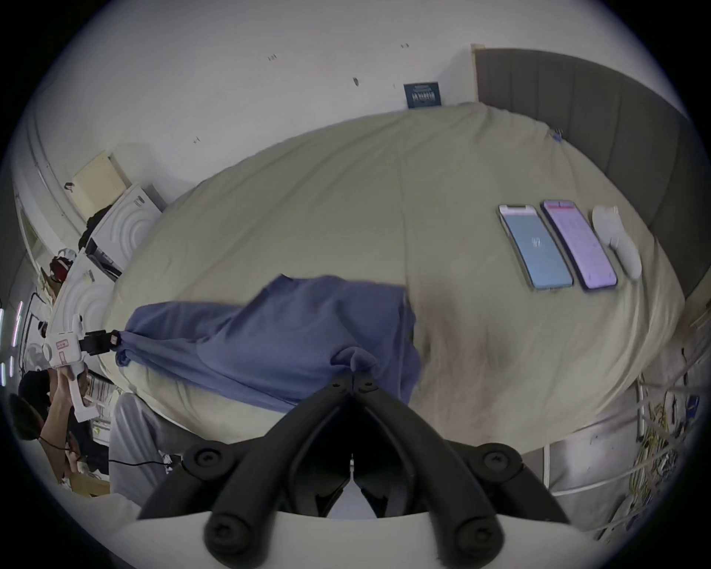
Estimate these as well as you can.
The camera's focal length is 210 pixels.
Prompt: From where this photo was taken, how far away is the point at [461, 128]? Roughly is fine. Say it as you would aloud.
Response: thirty-four centimetres

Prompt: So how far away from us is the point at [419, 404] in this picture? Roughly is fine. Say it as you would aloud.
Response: fourteen centimetres

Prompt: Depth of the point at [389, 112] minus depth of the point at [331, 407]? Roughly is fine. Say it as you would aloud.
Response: forty-five centimetres

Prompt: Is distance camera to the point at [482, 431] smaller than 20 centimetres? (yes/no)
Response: yes

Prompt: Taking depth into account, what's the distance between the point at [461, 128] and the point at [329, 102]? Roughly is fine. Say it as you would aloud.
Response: eighty-one centimetres

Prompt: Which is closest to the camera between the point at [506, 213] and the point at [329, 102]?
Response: the point at [506, 213]

